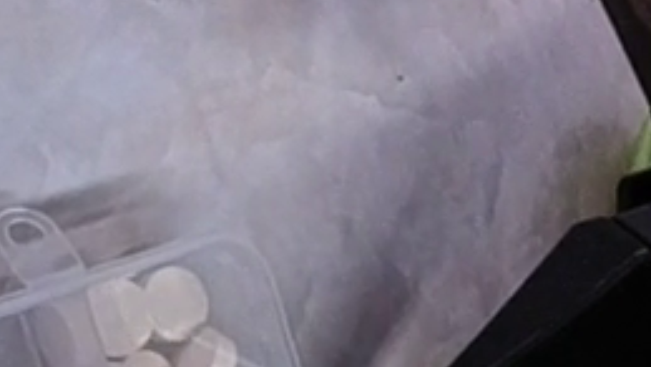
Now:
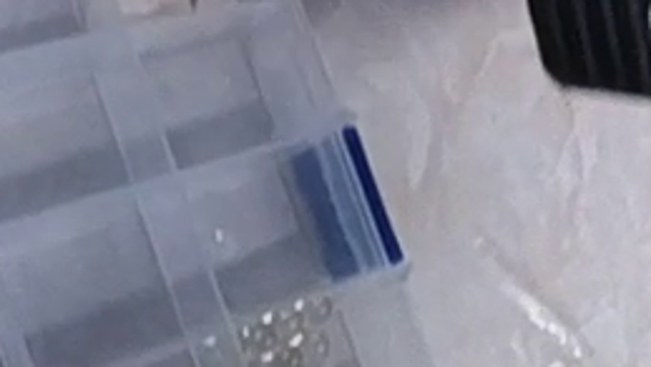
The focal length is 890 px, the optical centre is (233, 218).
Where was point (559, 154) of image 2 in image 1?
out of view
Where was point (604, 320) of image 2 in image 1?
out of view
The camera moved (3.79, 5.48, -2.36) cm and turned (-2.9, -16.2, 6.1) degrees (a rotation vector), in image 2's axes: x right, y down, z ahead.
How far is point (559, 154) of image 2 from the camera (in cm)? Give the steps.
In image 1: out of view, so can't triangulate
Depth ≈ 19.7 cm
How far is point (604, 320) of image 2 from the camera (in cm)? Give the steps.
In image 1: out of view, so can't triangulate
Depth ≈ 19.2 cm
